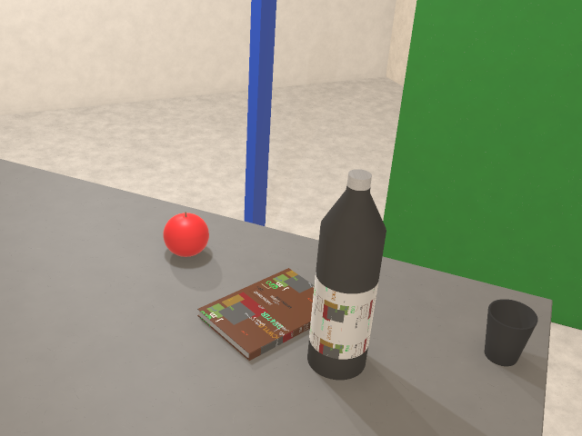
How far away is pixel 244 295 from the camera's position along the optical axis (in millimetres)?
1110

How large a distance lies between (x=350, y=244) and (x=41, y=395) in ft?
1.530

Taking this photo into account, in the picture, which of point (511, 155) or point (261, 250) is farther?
point (511, 155)

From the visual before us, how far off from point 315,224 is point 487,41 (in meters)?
1.127

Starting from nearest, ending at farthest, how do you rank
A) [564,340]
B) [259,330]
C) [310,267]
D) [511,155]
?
[259,330] < [310,267] < [511,155] < [564,340]

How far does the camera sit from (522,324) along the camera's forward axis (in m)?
1.030

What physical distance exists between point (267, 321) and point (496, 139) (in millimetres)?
1370

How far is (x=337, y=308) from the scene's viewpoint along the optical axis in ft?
2.984

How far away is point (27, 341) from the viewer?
3.289 feet

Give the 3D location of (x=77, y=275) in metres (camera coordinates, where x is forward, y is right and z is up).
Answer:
(1.152, -0.366, -0.099)

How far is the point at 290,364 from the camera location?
994 millimetres

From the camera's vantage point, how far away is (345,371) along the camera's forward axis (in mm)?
966

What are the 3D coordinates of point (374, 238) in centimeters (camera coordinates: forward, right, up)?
(86.3, 10.7, -2.6)

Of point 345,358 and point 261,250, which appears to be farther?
point 261,250

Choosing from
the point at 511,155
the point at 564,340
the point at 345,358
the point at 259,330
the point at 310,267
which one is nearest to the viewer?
the point at 345,358

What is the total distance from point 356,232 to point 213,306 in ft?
1.082

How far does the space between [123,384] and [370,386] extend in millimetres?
350

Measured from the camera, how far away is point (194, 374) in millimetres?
963

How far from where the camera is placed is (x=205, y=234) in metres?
1.199

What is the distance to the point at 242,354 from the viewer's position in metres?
1.005

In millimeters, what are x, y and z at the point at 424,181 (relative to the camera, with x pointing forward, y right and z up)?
(2317, 460, 127)

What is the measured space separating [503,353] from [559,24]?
4.237 ft
